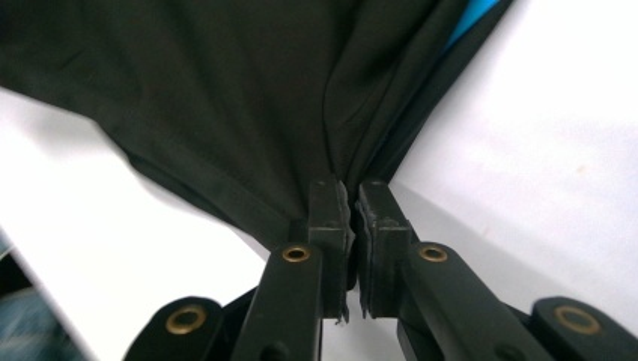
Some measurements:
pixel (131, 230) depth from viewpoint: 14.8 cm
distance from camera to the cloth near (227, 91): 13.9 cm
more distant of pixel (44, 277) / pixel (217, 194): Pixel (44, 277)
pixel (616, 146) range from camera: 10.9 cm
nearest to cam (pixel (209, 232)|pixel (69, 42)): Pixel (209, 232)
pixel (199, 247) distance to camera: 13.4 cm
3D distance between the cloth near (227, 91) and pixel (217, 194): 4.7 cm
